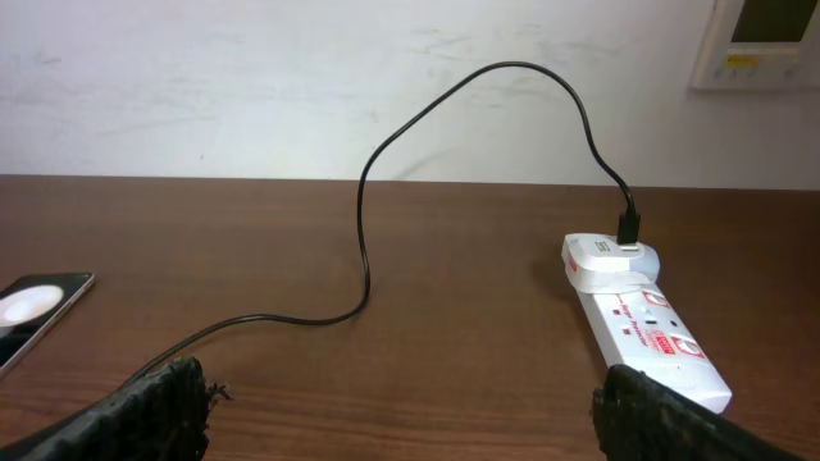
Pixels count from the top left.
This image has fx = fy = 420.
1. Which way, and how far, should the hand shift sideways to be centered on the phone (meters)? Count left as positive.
+0.340
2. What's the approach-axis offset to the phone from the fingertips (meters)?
0.244
